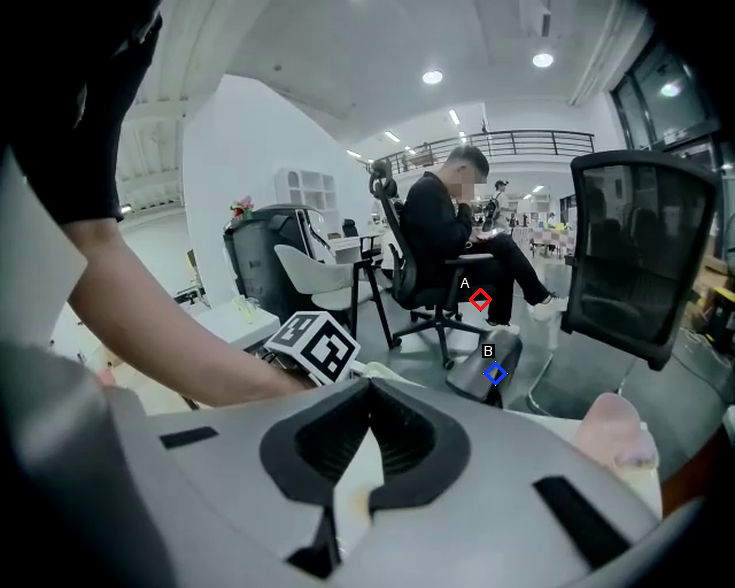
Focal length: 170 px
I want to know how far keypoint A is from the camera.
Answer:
83.7 cm
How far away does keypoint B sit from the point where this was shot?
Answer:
10.3 cm
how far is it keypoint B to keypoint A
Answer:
88.2 cm
